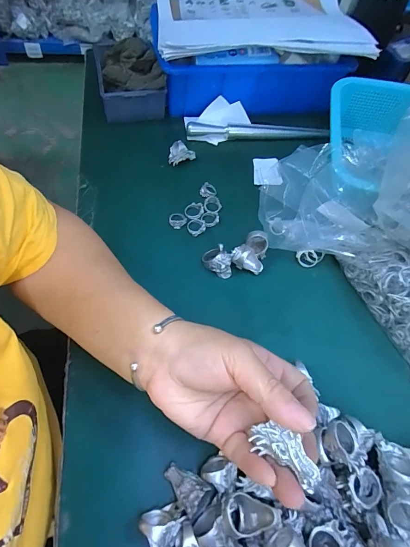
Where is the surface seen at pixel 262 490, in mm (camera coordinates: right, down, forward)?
(42, 163, 275)

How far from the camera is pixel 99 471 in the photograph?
0.28m

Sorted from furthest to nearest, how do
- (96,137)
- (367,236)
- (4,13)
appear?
(4,13)
(96,137)
(367,236)

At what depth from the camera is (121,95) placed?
455 millimetres

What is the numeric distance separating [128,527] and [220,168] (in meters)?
0.40

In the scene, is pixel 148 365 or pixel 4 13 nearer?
pixel 148 365

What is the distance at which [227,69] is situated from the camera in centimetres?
46.4

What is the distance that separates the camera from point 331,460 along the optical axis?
11.03 inches

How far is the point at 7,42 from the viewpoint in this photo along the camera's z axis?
76.07 inches

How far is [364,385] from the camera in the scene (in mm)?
354

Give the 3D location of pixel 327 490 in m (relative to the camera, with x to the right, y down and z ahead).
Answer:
(0.092, 0.163, 0.280)

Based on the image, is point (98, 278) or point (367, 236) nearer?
point (98, 278)

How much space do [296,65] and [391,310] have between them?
0.36 meters

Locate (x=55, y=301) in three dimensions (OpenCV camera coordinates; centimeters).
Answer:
(-12.4, 2.2, 27.0)

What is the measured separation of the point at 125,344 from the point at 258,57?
436mm

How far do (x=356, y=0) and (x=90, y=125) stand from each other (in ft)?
1.48

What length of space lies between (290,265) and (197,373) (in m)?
0.22

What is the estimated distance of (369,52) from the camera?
446mm

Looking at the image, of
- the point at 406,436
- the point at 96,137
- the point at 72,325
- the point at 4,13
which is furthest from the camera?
the point at 4,13

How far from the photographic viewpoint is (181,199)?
0.43 meters

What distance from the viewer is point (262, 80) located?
49.2 centimetres

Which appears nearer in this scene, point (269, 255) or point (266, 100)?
point (269, 255)

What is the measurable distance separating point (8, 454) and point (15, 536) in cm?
5.1
